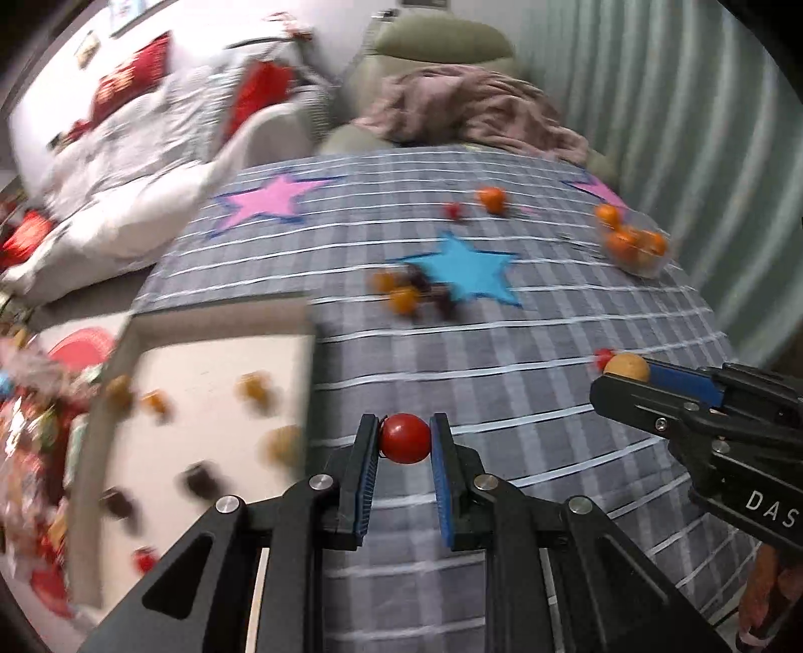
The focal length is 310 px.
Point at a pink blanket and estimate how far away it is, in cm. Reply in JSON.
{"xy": [433, 105], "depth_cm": 70.3}
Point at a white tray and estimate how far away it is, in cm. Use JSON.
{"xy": [193, 352], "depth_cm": 22.9}
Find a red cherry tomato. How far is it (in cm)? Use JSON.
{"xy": [405, 440], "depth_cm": 11.5}
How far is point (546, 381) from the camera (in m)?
0.22
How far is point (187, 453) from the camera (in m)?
0.17
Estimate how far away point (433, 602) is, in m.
0.13
